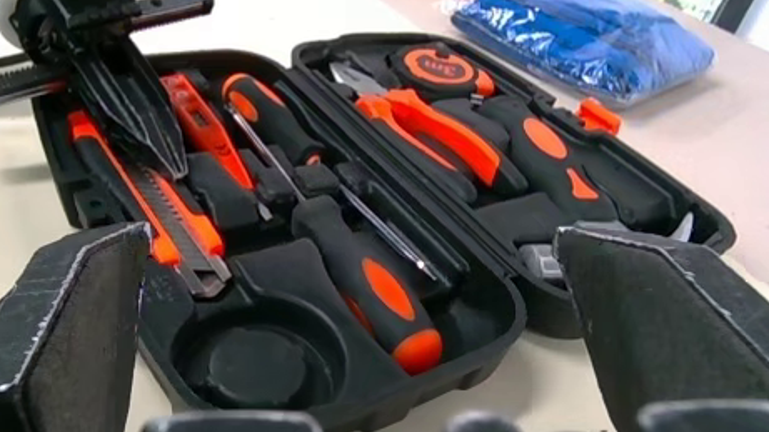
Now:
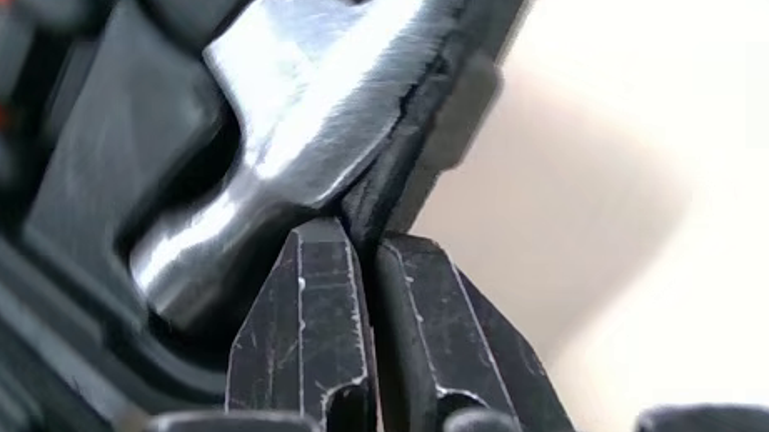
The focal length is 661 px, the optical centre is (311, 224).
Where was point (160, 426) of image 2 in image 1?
on the gripper
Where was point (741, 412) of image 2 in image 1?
on the gripper
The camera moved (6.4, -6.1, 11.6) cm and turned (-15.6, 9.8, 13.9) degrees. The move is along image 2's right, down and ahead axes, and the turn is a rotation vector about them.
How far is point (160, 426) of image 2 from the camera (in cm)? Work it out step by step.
Match in image 1: it moves with the camera, so can't triangulate
Estimated depth ≈ 5.3 cm
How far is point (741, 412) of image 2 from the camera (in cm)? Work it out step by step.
Match in image 1: it moves with the camera, so can't triangulate
Estimated depth ≈ 5.3 cm
